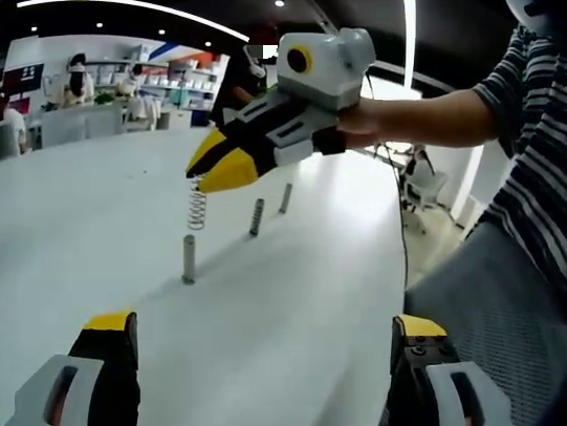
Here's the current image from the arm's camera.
**From this vantage point, how far off is point 365,131?**
About 21.3cm.

**Of point 95,268 and point 450,176, is the latter farther from the camera?**
Yes.

**i need the depth for point 150,298**
About 18.3cm.

**What's the z-distance of point 421,90 from the camera?**
About 382.5cm.

**How far is point 414,278 from me, looking through this camera?**
About 182.6cm.

**Tell me how far it is between point 260,392 and point 421,90.**
About 572.7cm.

**What is the distance between the camera and point 260,392?**
About 13.3cm.

